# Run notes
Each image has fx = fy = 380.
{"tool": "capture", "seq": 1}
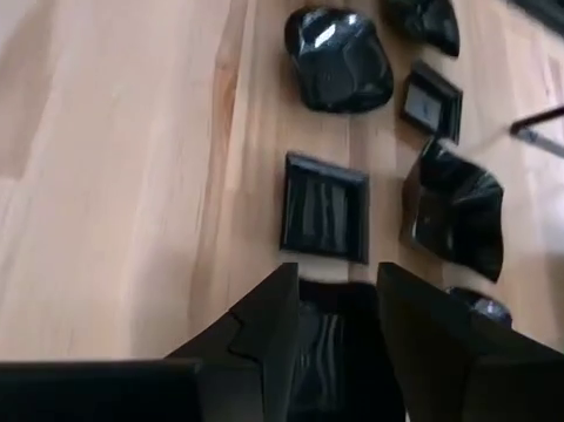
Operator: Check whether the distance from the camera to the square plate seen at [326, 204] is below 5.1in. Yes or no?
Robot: no
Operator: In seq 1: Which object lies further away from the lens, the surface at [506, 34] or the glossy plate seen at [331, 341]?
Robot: The surface at [506, 34] sits farther back.
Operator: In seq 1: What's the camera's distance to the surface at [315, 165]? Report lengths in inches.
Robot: Approximately 9.7in.
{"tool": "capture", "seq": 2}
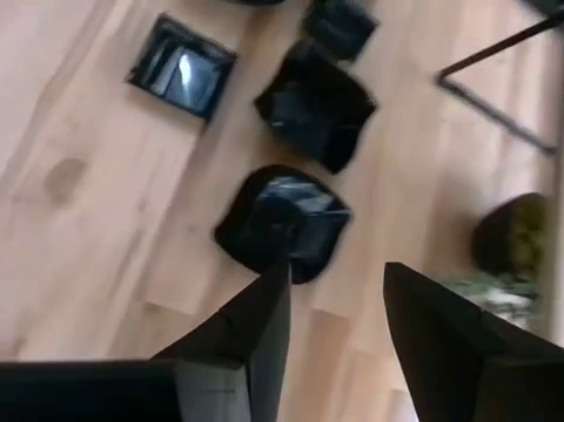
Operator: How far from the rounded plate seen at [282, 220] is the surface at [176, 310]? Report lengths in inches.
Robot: Somewhere around 3.7in.
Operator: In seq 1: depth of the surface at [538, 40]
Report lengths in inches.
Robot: Its depth is about 18.5in.
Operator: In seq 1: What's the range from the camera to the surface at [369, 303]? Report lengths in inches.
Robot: Looks like 9.5in.
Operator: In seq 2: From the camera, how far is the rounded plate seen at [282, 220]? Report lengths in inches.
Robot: I'd estimate 10.9in.
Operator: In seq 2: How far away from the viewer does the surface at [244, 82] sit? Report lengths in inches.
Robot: Looks like 12.2in.
